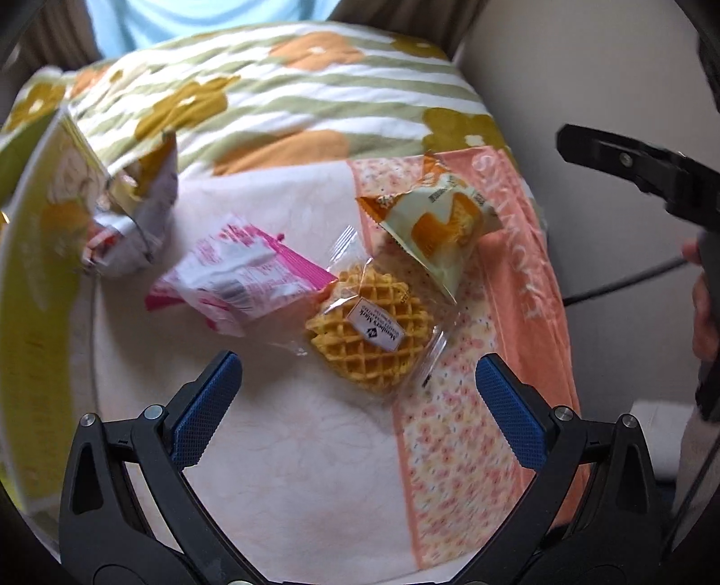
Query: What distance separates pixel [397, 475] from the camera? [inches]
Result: Roughly 6.8 inches from the viewpoint.
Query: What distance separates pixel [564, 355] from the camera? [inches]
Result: Roughly 6.8 inches from the viewpoint.
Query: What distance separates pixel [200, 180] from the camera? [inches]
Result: Roughly 9.1 inches from the viewpoint.
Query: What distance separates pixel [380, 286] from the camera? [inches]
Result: Roughly 7.7 inches from the viewpoint.
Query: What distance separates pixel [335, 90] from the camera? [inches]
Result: Roughly 22.5 inches from the viewpoint.
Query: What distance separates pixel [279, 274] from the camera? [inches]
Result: Roughly 6.9 inches from the viewpoint.
